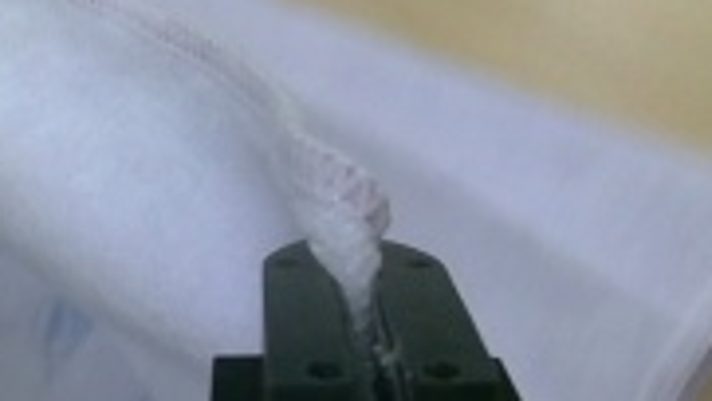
> Checking: how far is point <560, 13> from my camera right now?
A: 5.5 in
B: 19.2 in
C: 12.7 in
D: 8.4 in
C
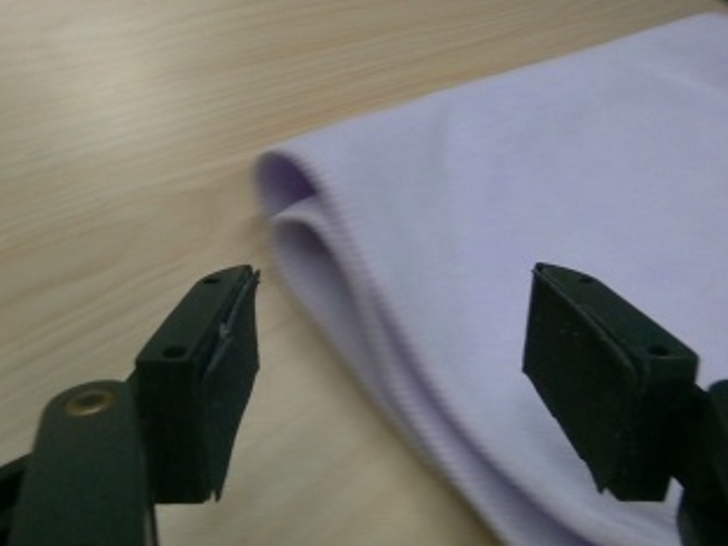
> Checking: how far is the cloth seen at <574, 209> from my camera right now?
A: 37.1 in
B: 23.6 in
C: 9.6 in
D: 15.1 in
C
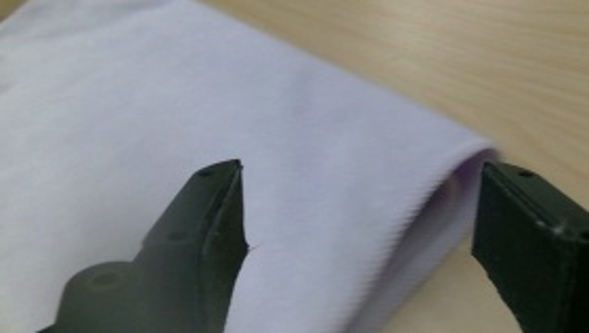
> Checking: how far is the cloth seen at <147, 156> from my camera right now?
A: 16.8 in
B: 10.4 in
B
